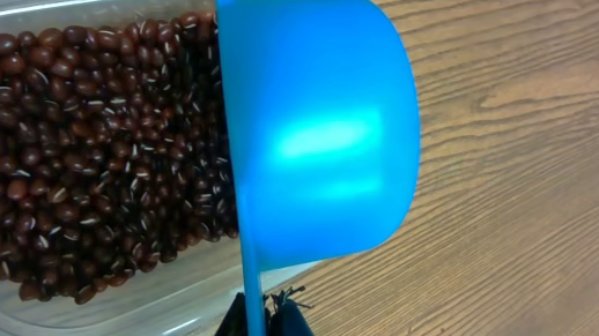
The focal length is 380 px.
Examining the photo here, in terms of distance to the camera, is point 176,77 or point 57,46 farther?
point 176,77

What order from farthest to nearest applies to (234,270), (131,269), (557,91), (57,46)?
(557,91)
(234,270)
(131,269)
(57,46)

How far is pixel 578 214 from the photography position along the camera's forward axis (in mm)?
429

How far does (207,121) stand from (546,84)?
332 millimetres

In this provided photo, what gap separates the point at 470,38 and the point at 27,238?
30.2 cm

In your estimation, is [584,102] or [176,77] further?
[584,102]

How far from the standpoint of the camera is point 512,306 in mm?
391

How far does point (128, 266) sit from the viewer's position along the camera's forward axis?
5.45 inches

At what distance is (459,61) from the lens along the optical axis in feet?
0.94

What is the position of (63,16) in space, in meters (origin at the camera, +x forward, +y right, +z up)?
(0.153, -0.100, 0.064)

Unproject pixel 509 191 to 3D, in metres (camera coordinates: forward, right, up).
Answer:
(0.351, 0.190, -0.021)

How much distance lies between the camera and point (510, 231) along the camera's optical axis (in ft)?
1.20

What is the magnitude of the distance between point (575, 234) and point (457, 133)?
24.8 centimetres

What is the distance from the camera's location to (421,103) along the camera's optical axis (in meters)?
0.27

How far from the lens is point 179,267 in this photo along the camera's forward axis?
197mm

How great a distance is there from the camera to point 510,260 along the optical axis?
37.3cm

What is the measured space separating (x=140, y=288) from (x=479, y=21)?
29.6cm
